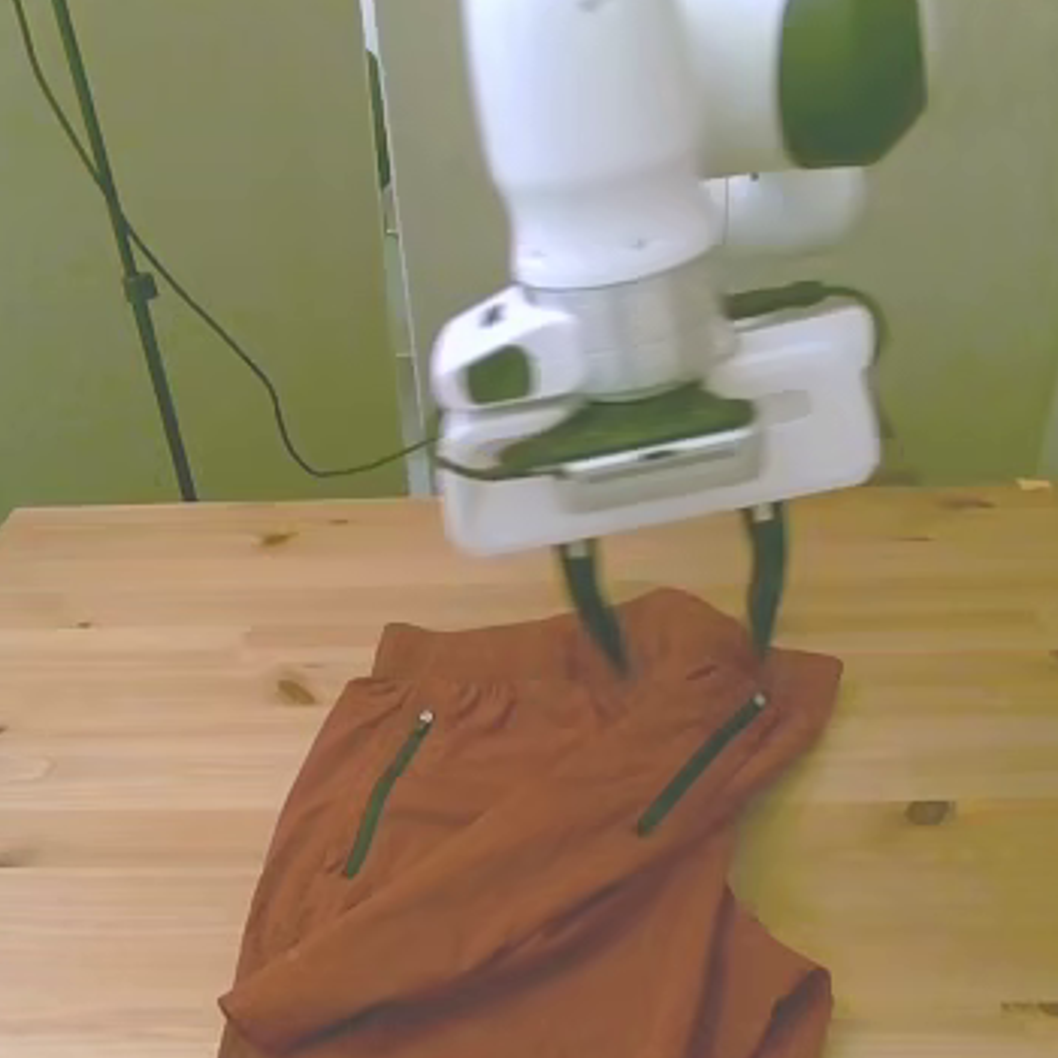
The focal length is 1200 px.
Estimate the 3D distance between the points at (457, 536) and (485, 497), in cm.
2.4
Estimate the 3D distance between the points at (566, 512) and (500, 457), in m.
0.04
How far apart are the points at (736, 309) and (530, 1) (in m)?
0.15
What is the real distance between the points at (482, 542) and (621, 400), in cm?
9.8
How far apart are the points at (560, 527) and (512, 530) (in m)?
0.02
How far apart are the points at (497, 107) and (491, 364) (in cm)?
10.1
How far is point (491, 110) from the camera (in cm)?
45.3
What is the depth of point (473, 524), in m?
0.56
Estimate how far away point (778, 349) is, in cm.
51.2
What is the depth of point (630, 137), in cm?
44.8
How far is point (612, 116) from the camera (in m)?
0.44
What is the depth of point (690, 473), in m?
0.54
